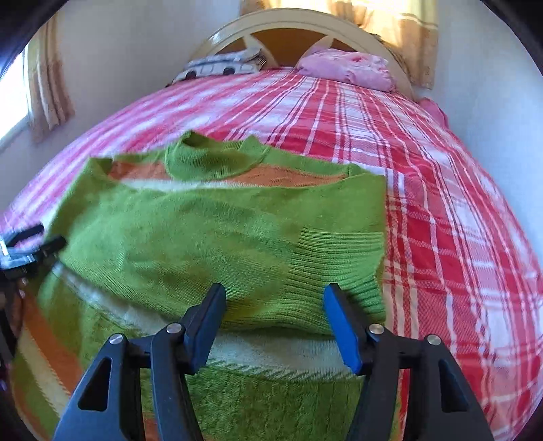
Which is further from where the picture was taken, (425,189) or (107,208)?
(425,189)

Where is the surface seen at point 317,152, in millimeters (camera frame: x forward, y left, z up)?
(266, -60, 110)

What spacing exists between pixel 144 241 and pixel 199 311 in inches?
3.53

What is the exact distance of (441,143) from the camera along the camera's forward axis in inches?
14.38

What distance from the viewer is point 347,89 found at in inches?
26.11

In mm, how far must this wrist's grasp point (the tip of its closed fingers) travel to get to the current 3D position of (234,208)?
76

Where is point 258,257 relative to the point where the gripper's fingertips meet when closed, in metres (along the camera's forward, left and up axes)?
(0.006, 0.011, 0.020)

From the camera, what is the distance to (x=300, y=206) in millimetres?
178

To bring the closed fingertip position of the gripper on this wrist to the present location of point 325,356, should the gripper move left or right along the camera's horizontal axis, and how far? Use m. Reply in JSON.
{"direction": "right", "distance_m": 0.028}

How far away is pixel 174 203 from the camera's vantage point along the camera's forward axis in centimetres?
17.1

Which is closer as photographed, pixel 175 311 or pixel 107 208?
pixel 175 311

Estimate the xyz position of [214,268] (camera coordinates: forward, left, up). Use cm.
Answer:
(12.8, 3.8, -2.2)

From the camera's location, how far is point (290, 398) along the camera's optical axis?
8.4cm

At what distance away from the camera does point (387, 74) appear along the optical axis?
0.744 meters

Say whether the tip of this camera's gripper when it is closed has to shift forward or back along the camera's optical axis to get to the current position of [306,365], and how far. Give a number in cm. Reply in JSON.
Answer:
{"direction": "back", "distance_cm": 3.3}

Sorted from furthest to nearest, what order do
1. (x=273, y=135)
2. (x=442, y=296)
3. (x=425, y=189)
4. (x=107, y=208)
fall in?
1. (x=273, y=135)
2. (x=425, y=189)
3. (x=107, y=208)
4. (x=442, y=296)

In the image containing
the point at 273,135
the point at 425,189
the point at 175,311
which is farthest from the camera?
the point at 273,135

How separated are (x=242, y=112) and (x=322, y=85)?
0.515 m

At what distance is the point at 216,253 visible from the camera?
0.447 ft

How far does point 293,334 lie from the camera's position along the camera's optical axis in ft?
0.356

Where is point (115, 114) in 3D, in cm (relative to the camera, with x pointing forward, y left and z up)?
(64.9, 74.6, 56.3)

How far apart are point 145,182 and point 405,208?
314mm

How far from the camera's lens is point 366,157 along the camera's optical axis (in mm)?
262

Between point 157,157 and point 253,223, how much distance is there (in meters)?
0.213

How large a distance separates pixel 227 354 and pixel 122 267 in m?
0.097

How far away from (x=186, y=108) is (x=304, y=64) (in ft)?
2.842

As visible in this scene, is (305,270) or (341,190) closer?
(305,270)
